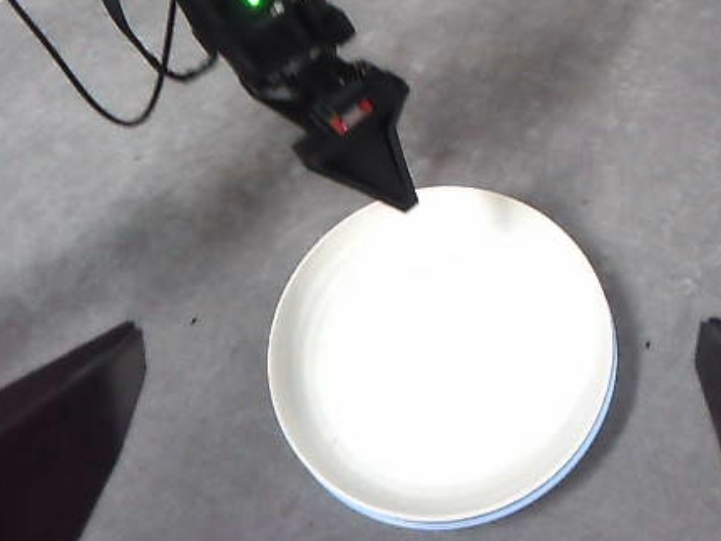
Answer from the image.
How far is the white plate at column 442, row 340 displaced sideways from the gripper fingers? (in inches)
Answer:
0.5in right
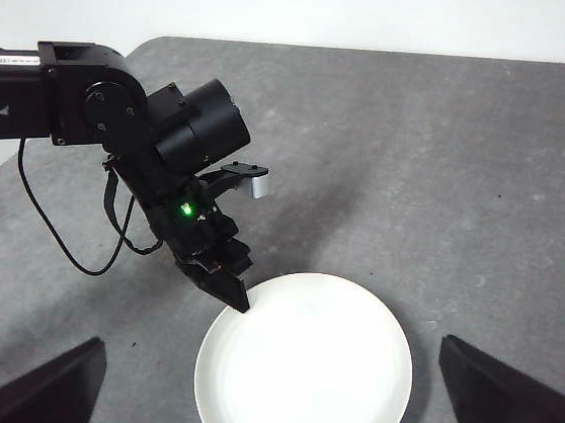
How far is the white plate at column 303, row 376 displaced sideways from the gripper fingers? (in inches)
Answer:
1.2in right
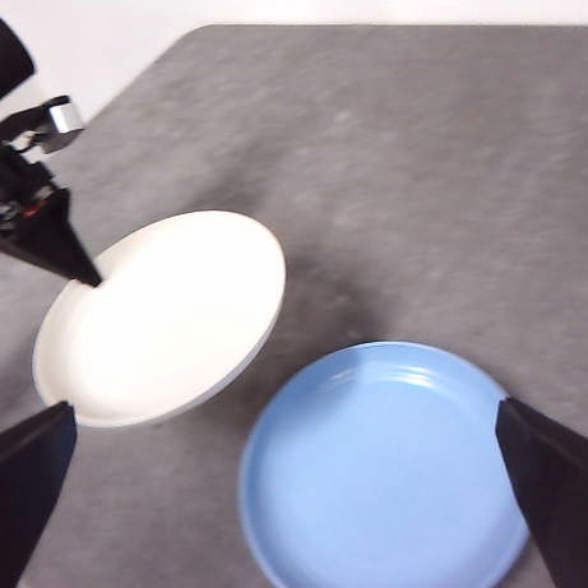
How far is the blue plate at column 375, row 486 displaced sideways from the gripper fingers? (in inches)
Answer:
2.5in right
